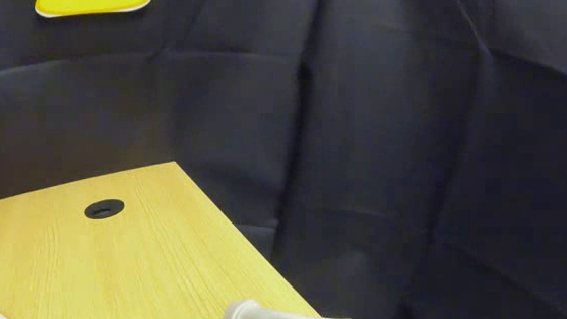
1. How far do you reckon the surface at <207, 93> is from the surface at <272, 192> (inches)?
9.3 inches
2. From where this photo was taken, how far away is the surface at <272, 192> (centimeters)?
60.6 centimeters
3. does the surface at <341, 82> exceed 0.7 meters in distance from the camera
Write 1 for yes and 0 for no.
0
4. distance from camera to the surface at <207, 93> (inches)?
20.5 inches
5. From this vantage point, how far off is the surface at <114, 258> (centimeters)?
27.1 centimeters
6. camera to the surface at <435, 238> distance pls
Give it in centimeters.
45.1 centimeters
